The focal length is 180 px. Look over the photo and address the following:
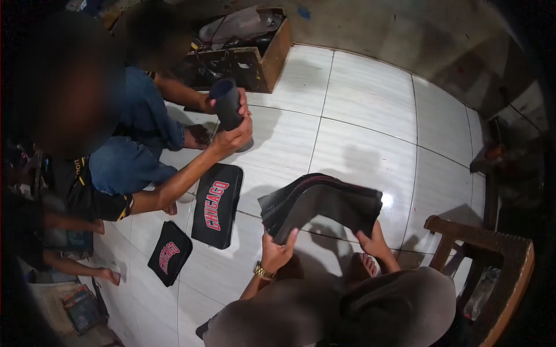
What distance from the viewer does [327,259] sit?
52.8cm

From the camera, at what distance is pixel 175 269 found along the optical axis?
0.588 m

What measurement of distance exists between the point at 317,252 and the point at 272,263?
0.727 ft

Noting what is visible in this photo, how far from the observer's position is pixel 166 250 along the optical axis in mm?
594

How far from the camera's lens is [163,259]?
0.592 metres

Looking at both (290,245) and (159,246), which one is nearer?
(290,245)

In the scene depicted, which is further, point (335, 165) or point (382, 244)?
point (335, 165)

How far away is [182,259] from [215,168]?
409 mm

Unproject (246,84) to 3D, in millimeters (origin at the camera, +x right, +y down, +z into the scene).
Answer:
(-137, -370, 637)

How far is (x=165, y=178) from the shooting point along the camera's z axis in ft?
1.700

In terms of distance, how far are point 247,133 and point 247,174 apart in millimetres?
171

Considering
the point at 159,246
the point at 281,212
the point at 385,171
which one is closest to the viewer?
the point at 281,212

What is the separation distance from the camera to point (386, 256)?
1.114 feet

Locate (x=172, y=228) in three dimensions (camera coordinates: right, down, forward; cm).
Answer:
(-43.9, 20.8, 60.8)

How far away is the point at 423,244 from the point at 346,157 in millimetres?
454

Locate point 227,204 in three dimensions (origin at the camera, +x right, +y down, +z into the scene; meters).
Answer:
(-0.179, 0.093, 0.580)

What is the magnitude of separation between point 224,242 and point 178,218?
23.3cm

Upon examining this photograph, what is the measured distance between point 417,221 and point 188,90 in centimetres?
86.8

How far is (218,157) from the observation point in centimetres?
51.4

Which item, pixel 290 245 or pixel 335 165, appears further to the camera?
pixel 335 165

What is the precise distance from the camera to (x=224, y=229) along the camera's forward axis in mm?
574

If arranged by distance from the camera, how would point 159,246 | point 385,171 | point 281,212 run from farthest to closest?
point 159,246, point 385,171, point 281,212

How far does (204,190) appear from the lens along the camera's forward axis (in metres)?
0.603
